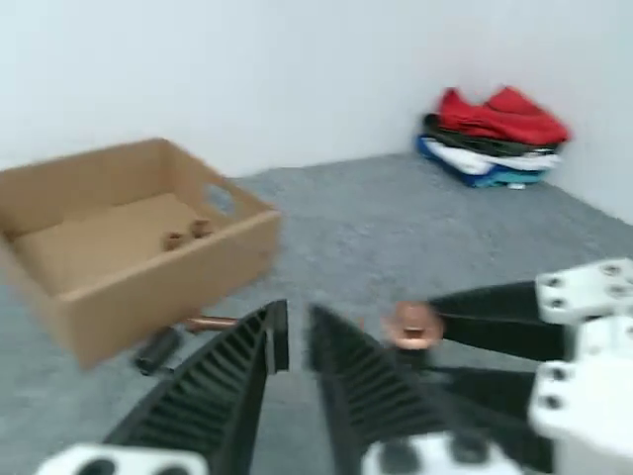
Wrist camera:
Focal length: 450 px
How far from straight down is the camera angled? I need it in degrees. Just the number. 56
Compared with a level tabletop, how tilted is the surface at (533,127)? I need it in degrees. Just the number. 22
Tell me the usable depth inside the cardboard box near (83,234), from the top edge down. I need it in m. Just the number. 0.064
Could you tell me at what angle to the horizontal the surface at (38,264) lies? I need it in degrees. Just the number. 0
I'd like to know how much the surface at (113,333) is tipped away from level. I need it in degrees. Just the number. 90
